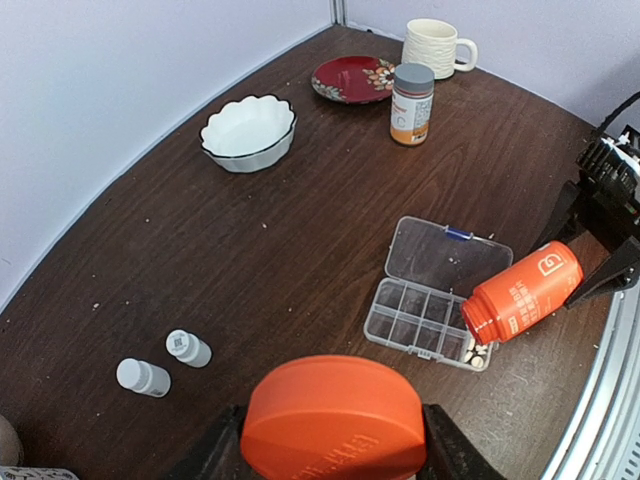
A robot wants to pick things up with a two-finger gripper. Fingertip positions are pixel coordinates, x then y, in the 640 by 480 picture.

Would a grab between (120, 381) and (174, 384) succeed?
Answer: Yes

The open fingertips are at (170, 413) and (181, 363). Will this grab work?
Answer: No

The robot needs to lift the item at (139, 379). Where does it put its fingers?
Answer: [[141, 403], [152, 355]]

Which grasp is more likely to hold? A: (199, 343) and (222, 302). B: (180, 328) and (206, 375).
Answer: B

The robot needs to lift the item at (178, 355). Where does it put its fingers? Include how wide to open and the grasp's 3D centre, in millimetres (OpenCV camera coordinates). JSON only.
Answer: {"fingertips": [[182, 372], [203, 329]], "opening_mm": 49, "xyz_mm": [-137, 102, 311]}

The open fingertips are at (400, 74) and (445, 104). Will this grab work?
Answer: Yes

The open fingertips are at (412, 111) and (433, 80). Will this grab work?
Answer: Yes

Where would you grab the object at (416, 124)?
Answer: [[385, 88], [440, 95]]

